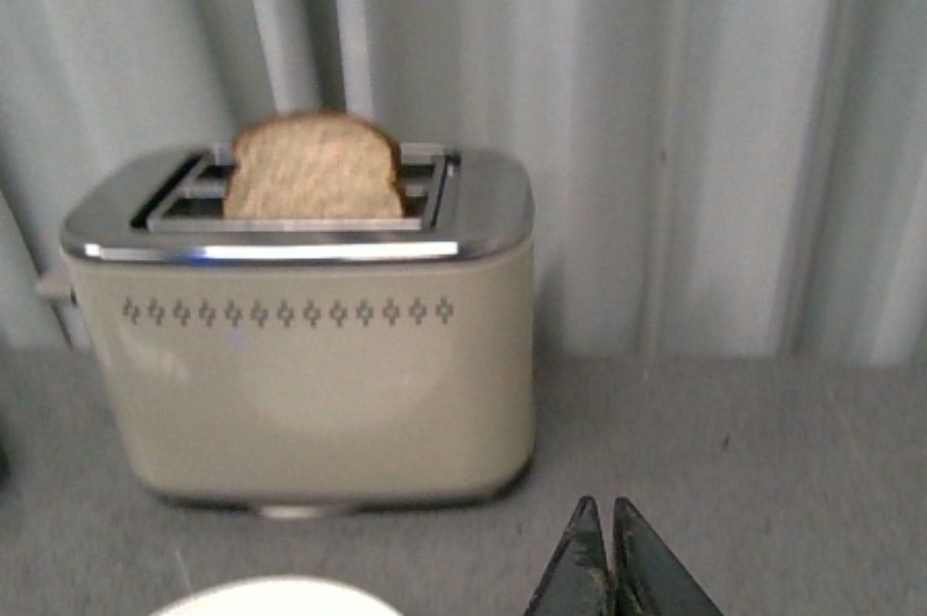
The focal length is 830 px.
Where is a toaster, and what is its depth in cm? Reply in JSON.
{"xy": [294, 364], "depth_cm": 42.9}
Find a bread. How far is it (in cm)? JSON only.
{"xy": [309, 164], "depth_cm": 43.7}
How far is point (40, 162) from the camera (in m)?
0.615
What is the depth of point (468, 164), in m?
0.495
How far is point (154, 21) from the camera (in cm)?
52.5
